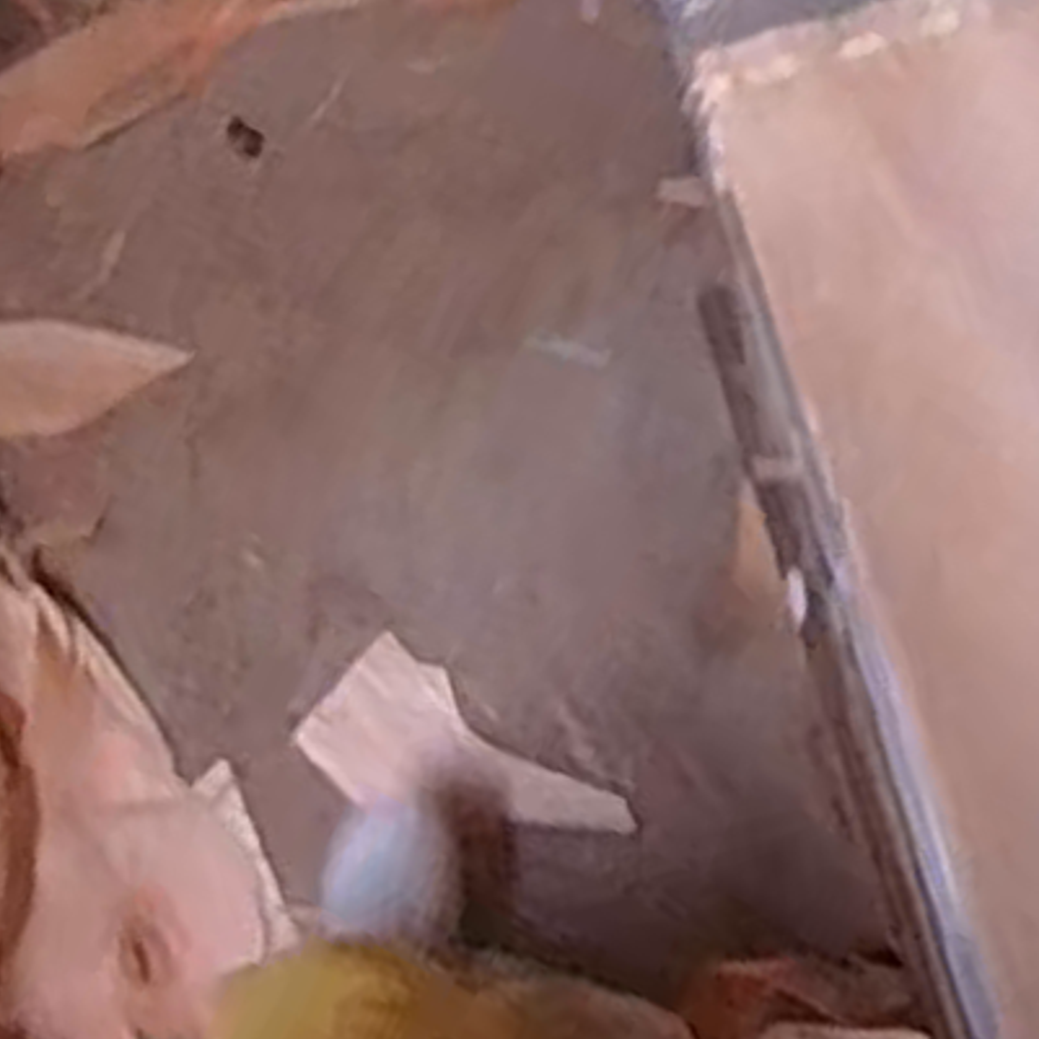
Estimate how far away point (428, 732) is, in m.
1.385
